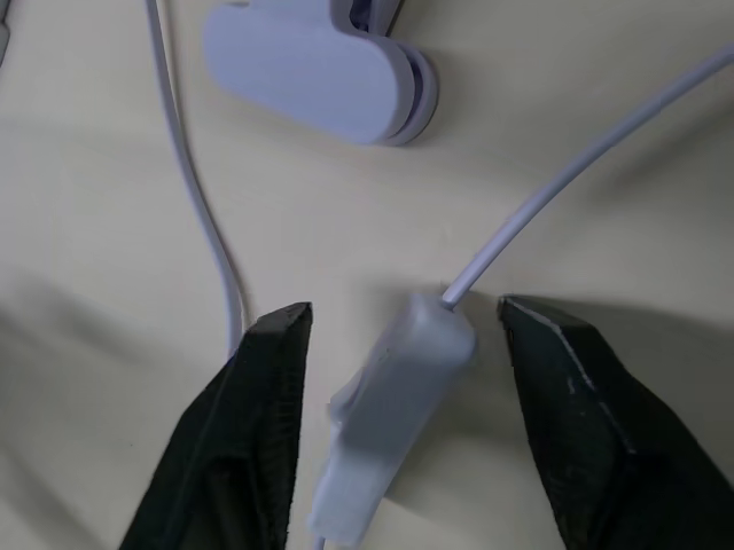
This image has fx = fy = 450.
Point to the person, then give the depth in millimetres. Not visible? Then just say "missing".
missing
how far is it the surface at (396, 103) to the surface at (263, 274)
71 mm.
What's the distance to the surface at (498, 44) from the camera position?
109 mm.
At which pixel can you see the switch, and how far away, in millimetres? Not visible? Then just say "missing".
(396, 418), 93 mm
